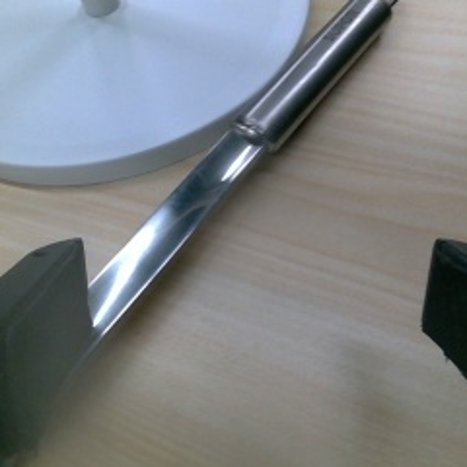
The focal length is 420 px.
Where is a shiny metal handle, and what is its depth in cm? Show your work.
Location: (273, 117)
Edge pixels: (302, 52), (335, 83)
Size in pixels = √((335 - 302)² + (83 - 52)²) = 45 px
Physical size ≈ 1.8 cm
Depth = focal length × physical size / size in pixels = 420 × 1.8 / 45 = 16.8 cm
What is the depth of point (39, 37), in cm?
20.1
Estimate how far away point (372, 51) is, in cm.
18.9
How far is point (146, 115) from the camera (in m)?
0.17
